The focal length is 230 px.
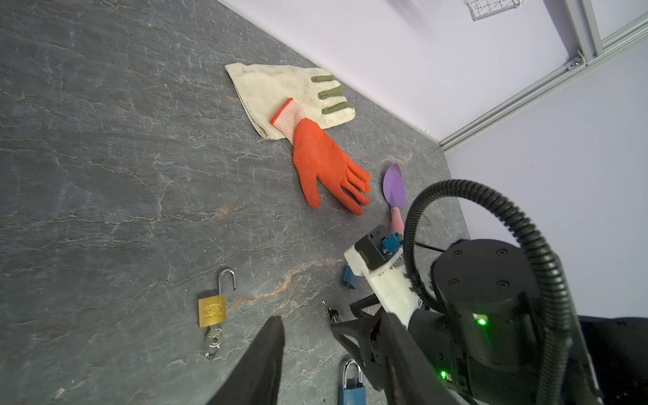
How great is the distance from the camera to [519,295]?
0.125 metres

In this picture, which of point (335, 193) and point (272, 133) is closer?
point (272, 133)

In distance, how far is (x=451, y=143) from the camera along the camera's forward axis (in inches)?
32.29

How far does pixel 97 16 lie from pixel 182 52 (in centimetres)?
8.6

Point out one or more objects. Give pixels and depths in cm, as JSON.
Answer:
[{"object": "key", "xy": [214, 337], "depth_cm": 22.5}]

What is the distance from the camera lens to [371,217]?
43.5 cm

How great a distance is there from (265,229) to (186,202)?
9.5cm

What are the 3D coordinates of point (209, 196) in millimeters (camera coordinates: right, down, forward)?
(-142, -3, 272)

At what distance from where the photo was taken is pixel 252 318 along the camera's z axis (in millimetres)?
254

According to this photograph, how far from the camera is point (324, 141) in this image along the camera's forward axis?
39.8 cm

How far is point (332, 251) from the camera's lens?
35.1cm

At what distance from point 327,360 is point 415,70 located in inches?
24.70

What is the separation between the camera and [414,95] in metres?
0.654

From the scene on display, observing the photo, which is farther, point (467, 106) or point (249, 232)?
point (467, 106)

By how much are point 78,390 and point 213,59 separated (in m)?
0.378

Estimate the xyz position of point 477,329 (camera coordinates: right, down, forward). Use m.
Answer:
(0.089, 0.073, 0.136)

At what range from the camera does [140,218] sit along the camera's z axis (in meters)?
0.225
